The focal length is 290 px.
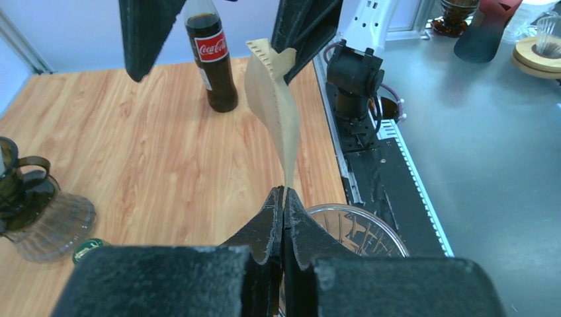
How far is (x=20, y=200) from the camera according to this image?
35.9 centimetres

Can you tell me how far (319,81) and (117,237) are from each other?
49.7 centimetres

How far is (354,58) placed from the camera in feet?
1.50

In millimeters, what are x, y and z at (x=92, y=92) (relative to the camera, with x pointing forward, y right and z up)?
(664, -452, 161)

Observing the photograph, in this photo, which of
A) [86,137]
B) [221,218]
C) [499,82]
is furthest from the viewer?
[499,82]

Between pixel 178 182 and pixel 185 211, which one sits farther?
pixel 178 182

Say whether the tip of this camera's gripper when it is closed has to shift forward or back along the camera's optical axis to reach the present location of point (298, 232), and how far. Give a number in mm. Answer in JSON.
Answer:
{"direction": "back", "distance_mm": 61}

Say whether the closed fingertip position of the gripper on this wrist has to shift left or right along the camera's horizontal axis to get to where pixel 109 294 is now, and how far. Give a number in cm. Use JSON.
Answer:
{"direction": "left", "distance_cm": 1.7}

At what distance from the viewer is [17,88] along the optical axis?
2.294 ft

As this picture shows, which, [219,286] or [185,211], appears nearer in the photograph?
[219,286]

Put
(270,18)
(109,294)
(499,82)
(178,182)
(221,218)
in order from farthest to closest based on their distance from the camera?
(270,18), (499,82), (178,182), (221,218), (109,294)

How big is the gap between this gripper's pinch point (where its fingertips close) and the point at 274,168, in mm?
365

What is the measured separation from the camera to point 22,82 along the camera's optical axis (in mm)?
715

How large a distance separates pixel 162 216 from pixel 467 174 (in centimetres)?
51.6

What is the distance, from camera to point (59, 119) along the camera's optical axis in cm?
61.4

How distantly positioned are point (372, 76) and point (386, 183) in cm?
17.7

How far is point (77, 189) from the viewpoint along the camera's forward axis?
0.50 m

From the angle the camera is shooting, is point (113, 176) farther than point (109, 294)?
Yes

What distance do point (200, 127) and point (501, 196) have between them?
55.1 centimetres

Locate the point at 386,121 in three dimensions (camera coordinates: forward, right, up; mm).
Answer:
(567, 199, 79)

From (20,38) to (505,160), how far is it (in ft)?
3.61

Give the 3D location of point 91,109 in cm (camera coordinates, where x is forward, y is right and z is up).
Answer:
(62.8, -43.0, 11.4)

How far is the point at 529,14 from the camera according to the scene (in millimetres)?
669

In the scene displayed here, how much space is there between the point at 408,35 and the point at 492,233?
547 millimetres

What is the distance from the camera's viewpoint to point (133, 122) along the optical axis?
597 mm

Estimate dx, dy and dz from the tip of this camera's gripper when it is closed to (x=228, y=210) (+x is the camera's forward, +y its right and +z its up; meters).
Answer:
(0.316, -0.091, -0.063)

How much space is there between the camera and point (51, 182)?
387 millimetres
